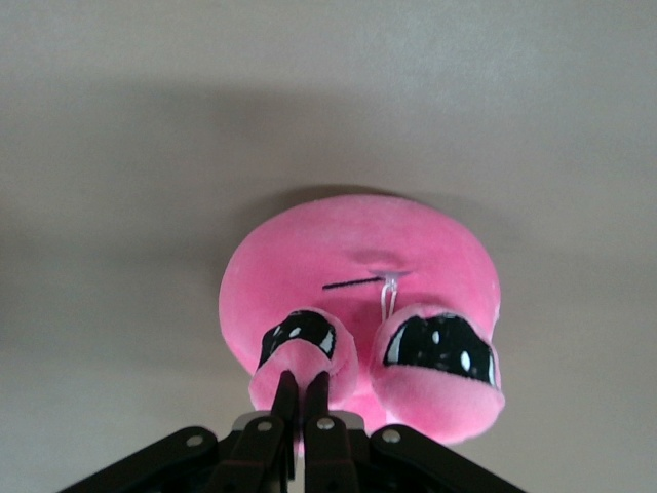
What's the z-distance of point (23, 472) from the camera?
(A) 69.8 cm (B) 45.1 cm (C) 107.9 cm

(B) 45.1 cm

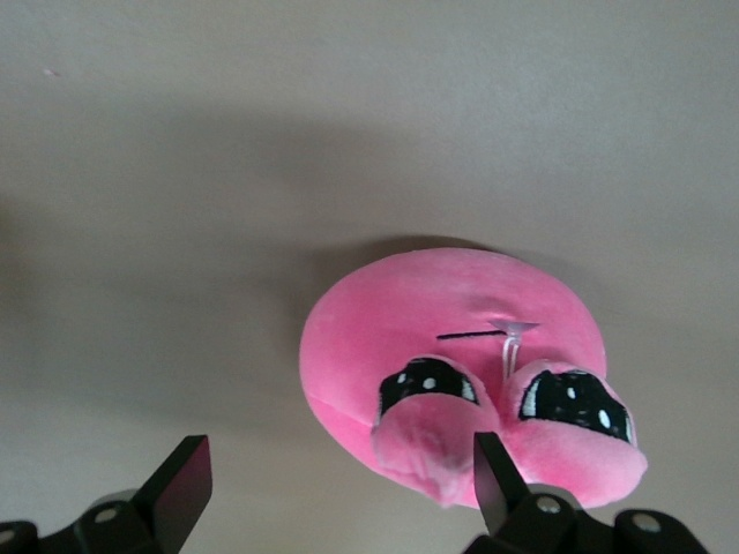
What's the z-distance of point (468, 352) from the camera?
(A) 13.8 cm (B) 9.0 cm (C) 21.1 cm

(C) 21.1 cm

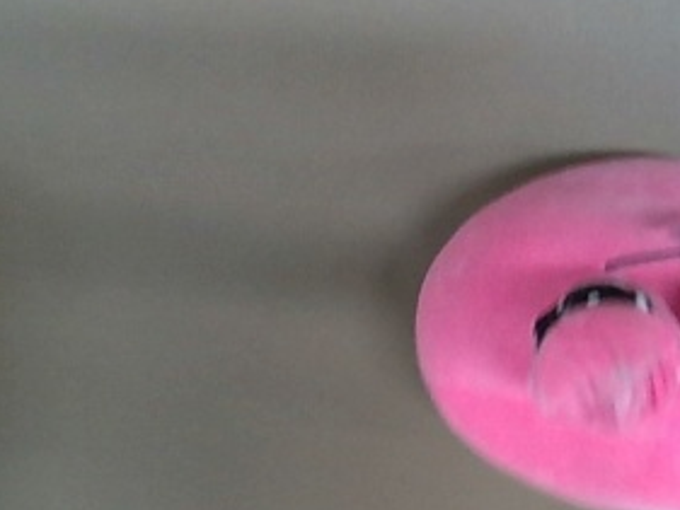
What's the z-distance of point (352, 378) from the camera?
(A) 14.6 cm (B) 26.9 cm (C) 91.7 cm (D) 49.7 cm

(D) 49.7 cm

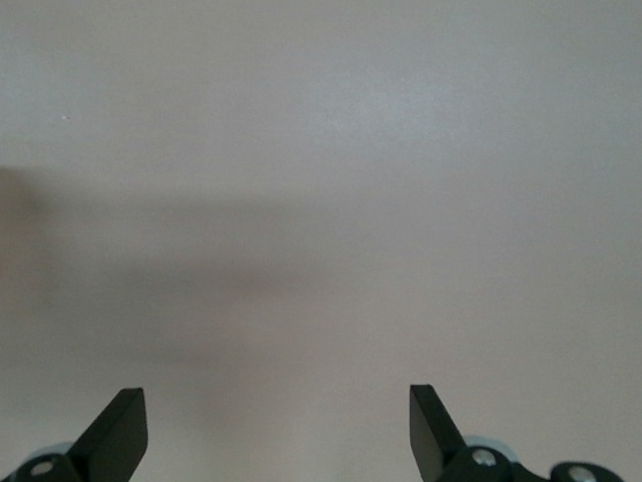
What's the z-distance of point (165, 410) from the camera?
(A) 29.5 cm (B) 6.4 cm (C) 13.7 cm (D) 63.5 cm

(D) 63.5 cm

